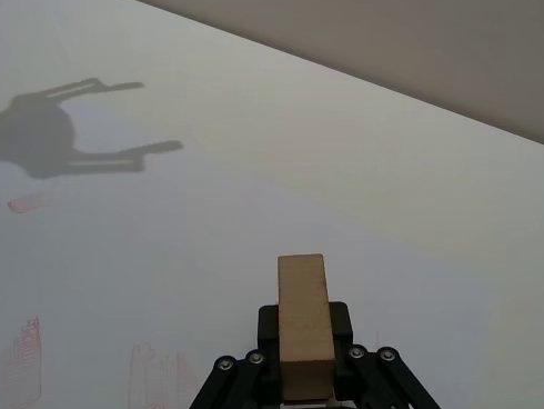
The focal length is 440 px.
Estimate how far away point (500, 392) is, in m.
0.179
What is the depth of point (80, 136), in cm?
27.4
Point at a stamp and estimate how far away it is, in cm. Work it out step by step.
Location: (304, 283)
Edges: (278, 329), (333, 328)
Apparent size = √((333 - 278)² + (329 - 328)²) = 55 px
Real size ≈ 1.9 cm
Distance from the camera = focal length × real size / apparent size = 440 × 1.9 / 55 = 15.2 cm
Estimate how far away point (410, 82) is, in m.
0.377
